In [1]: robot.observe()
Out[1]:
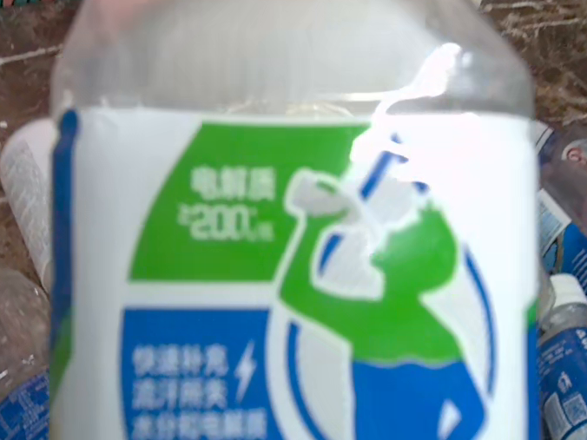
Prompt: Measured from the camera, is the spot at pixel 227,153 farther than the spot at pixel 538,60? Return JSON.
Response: {"value": false}

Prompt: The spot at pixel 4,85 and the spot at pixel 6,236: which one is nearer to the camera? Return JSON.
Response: {"value": "spot at pixel 6,236"}

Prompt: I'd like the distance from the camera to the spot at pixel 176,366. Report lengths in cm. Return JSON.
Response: {"value_cm": 5.5}

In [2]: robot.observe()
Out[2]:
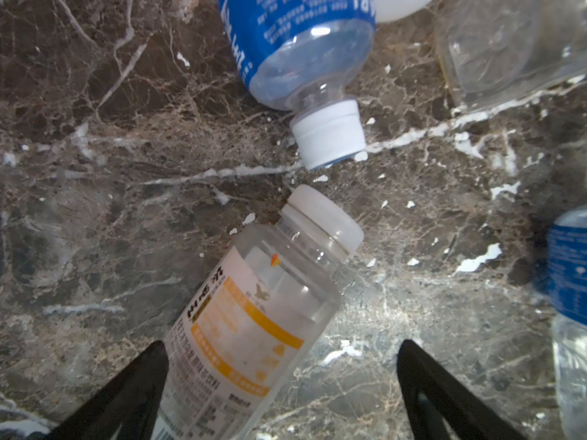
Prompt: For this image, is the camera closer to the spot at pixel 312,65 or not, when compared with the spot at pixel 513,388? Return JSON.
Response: {"value": true}

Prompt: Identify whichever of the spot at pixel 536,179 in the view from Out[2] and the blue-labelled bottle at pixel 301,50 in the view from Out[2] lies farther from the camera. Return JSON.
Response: {"value": "spot at pixel 536,179 in the view from Out[2]"}

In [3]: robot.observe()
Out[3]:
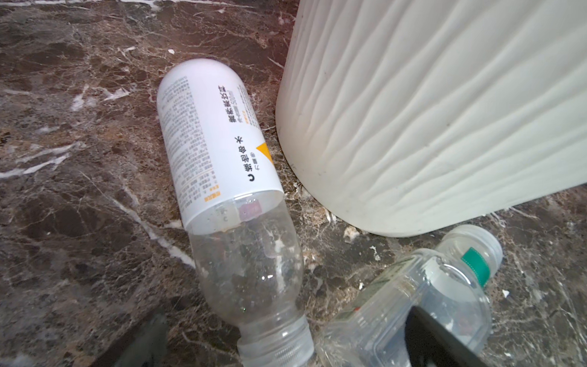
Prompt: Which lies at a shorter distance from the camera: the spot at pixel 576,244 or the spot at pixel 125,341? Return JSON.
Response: {"value": "spot at pixel 125,341"}

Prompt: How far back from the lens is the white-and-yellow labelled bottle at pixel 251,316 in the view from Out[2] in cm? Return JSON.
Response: {"value_cm": 9.5}

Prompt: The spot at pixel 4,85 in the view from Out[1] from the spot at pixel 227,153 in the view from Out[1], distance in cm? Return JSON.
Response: {"value_cm": 53.0}

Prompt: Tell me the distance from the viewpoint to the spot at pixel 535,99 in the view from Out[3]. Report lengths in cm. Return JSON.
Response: {"value_cm": 9.3}

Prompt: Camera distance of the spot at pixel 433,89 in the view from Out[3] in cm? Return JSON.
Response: {"value_cm": 10.8}

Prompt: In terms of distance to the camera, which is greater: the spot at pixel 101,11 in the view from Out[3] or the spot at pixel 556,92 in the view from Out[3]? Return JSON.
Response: {"value": "spot at pixel 101,11 in the view from Out[3]"}

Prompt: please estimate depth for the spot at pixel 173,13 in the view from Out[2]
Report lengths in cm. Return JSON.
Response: {"value_cm": 13.8}

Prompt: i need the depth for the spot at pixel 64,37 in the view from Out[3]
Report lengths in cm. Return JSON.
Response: {"value_cm": 22.2}

